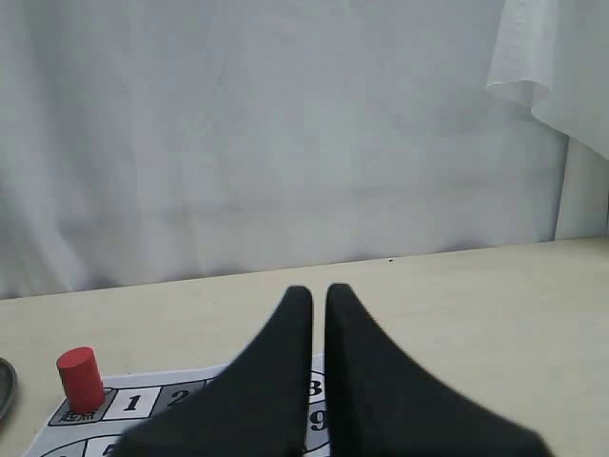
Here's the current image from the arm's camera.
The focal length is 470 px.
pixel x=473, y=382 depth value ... 459 mm
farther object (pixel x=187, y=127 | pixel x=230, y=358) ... pixel x=187, y=127
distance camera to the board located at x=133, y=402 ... 480 mm
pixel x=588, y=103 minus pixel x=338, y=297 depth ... 544 mm
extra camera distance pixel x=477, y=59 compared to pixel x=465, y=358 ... 173 mm
